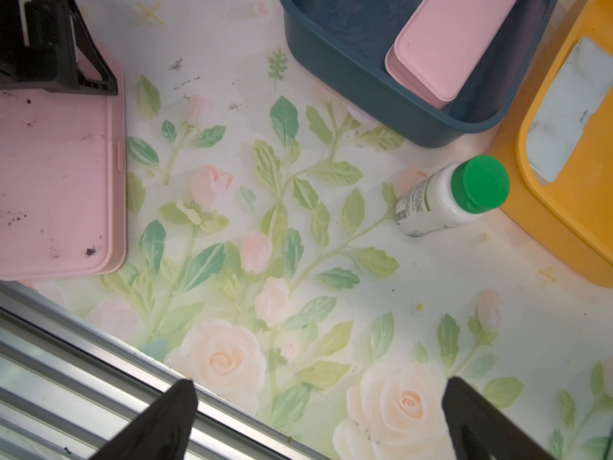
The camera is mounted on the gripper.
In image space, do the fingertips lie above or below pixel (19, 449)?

above

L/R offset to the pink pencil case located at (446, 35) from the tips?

right 13.9 centimetres

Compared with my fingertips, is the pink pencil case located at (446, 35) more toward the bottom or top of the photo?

top

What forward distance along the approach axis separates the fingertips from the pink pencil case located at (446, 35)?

~28.9 centimetres

